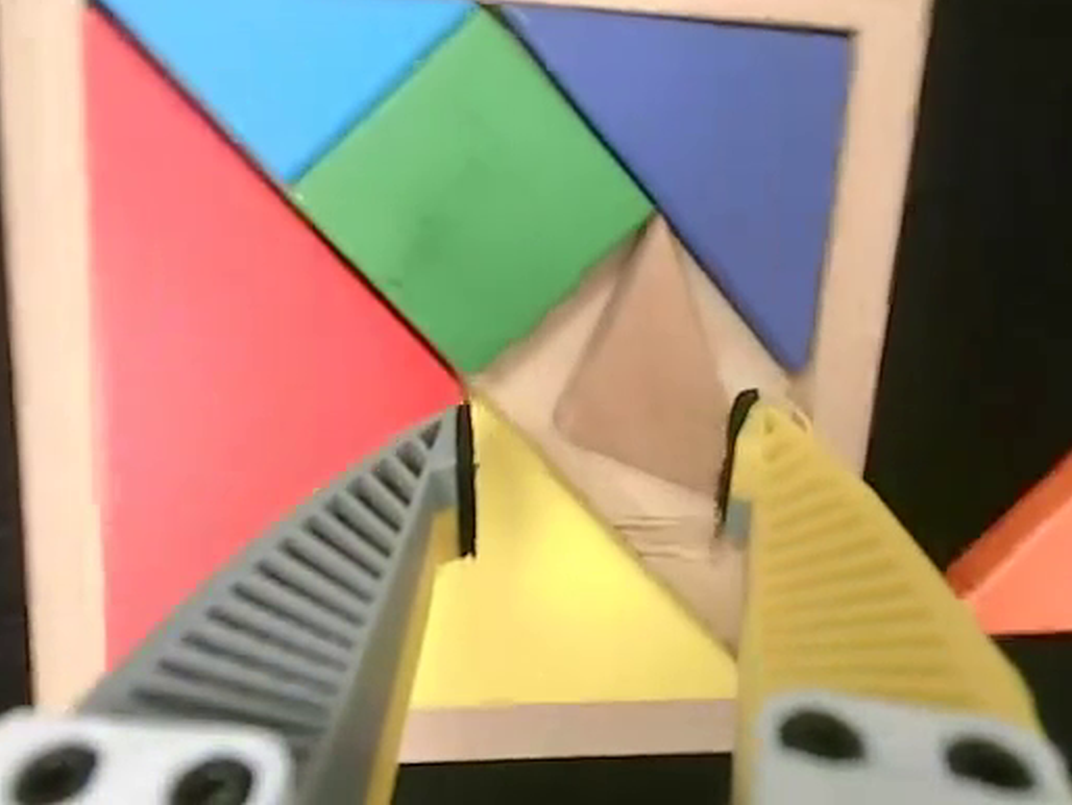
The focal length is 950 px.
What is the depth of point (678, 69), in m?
0.134
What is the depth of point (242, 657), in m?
0.084
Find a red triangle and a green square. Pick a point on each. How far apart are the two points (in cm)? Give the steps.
Red triangle: pixel (257, 368), depth ≈ 13.4 cm
Green square: pixel (474, 199), depth ≈ 13.1 cm
Offset across the image ≈ 3.9 cm
Depth offset = 13.4 − 13.1 = 0.3 cm
Total distance = √(offset across the image² + depth offset²) = √(3.9² + 0.3²) = 3.9 cm
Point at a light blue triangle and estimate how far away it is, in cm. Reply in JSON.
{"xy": [284, 63], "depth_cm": 12.6}
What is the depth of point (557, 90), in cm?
13.2
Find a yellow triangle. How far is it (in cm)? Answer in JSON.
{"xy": [553, 618], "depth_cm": 14.6}
